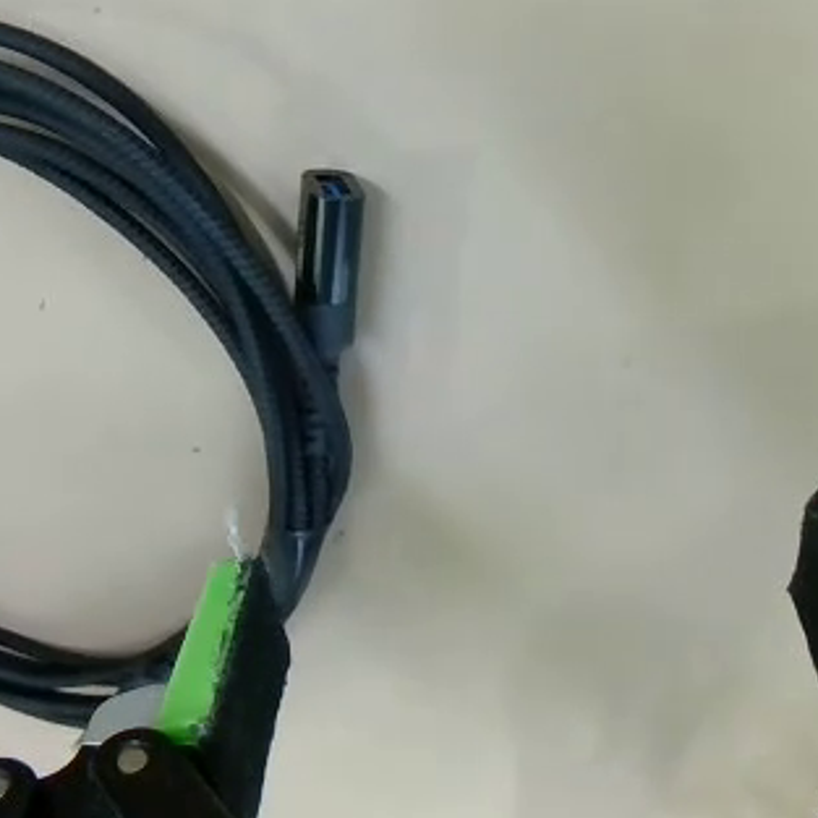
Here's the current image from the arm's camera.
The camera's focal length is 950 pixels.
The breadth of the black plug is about 1 cm.
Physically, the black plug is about 3 cm in length.
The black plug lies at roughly 17 cm from the camera.
